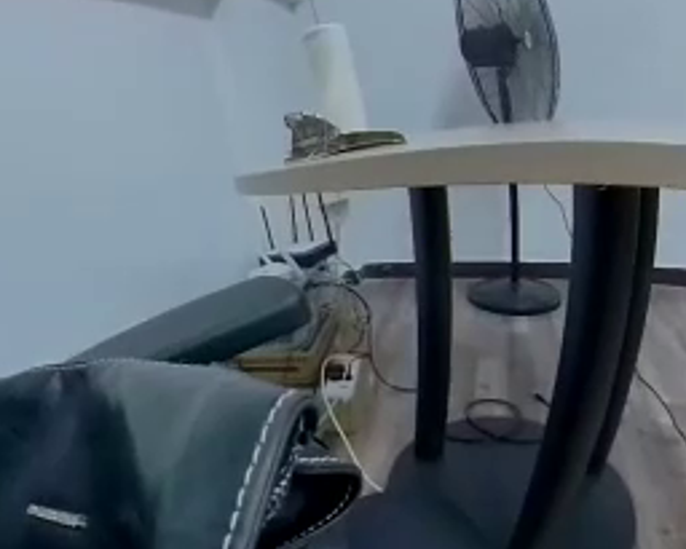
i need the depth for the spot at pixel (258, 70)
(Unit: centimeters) 158 cm
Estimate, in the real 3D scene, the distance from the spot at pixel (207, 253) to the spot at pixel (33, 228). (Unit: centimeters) 62 cm
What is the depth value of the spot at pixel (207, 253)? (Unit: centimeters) 125 cm
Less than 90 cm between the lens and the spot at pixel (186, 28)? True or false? false
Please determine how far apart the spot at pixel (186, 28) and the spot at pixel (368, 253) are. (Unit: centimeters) 135 cm
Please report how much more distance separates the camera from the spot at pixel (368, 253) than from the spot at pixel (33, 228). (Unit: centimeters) 156 cm
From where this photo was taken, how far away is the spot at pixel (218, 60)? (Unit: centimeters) 140 cm
